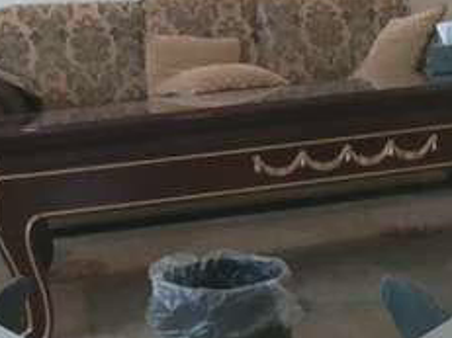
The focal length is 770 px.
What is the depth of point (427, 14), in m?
3.228
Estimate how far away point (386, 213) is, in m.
2.796
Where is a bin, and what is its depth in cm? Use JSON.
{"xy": [220, 303], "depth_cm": 118.4}
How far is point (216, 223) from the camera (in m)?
2.938
